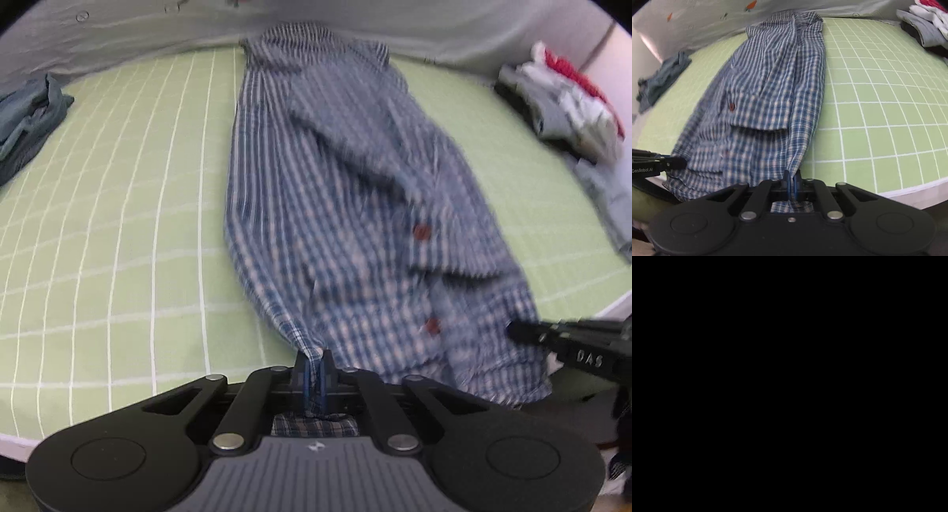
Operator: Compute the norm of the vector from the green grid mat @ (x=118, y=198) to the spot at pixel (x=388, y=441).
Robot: 289 mm.
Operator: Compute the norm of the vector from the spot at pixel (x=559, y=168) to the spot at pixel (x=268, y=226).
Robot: 623 mm.
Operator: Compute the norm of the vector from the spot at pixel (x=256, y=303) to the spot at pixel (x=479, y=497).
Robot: 173 mm.
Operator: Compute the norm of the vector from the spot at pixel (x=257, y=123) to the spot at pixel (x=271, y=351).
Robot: 240 mm.
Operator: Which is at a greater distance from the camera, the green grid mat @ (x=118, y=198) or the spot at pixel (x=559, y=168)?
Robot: The spot at pixel (x=559, y=168).
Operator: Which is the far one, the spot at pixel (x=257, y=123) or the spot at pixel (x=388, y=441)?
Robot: The spot at pixel (x=257, y=123).
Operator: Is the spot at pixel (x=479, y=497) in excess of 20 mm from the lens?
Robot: Yes.
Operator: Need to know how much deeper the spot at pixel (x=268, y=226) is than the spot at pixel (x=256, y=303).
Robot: 33 mm.
